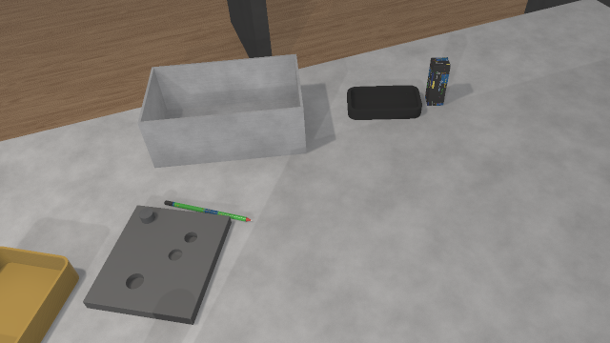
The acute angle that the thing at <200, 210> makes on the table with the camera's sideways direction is 17°.
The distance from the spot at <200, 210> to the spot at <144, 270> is 12.5 cm.
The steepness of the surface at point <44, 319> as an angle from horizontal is 90°.
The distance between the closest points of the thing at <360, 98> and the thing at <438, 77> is 1.4 cm.
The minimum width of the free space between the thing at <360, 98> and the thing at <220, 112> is 8.4 cm.
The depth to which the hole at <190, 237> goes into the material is 1.1 cm.
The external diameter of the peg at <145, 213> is 2.0 cm.
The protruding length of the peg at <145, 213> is 1.2 cm.
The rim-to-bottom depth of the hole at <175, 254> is 0.6 cm.
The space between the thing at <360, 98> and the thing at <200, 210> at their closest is 28.2 cm.
